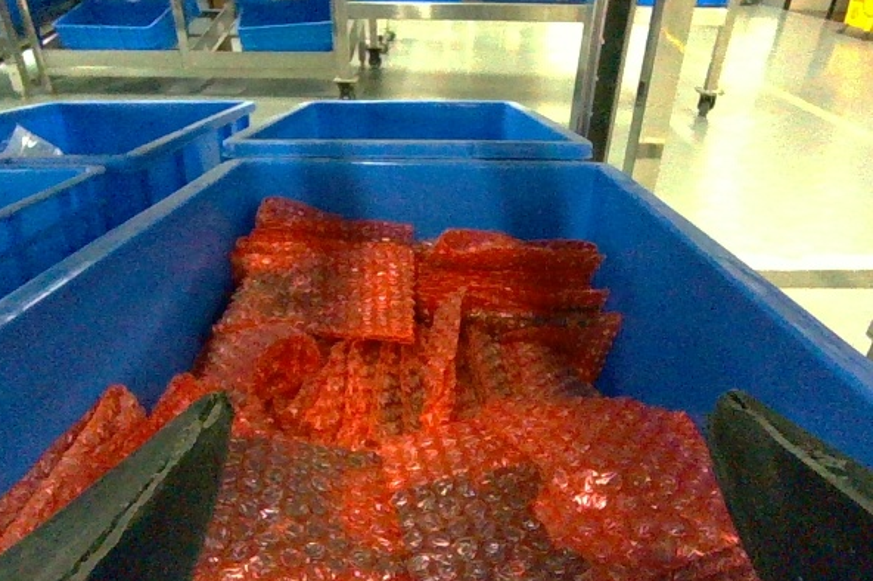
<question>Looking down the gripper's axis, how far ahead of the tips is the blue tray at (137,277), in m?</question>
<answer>approx. 0.22 m</answer>
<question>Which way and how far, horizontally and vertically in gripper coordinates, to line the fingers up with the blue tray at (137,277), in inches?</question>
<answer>7 in to the left, 4 in down</answer>
